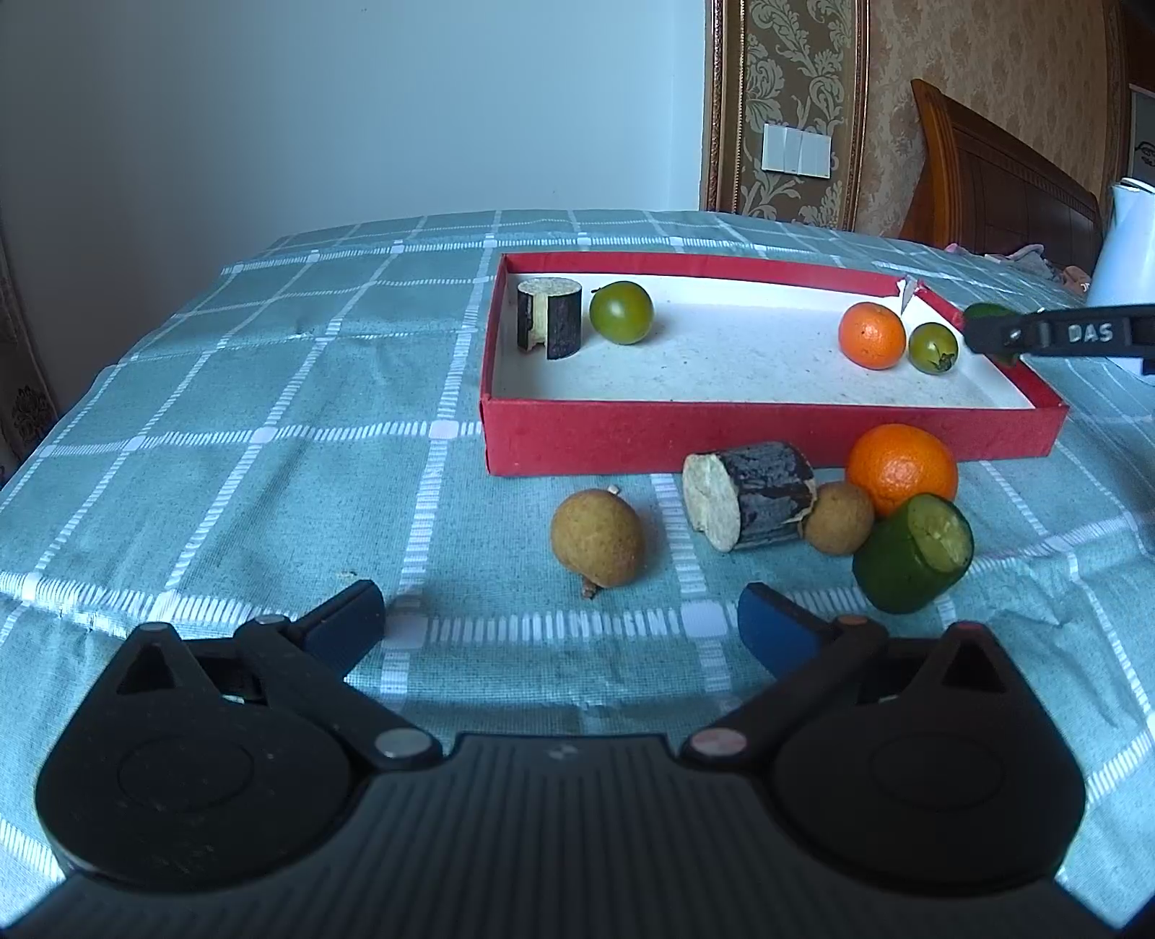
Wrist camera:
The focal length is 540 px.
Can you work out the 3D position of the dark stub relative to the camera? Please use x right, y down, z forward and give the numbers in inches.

2.2, 0.5, 6.0

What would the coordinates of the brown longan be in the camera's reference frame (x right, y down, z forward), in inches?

0.4, 0.9, 5.8

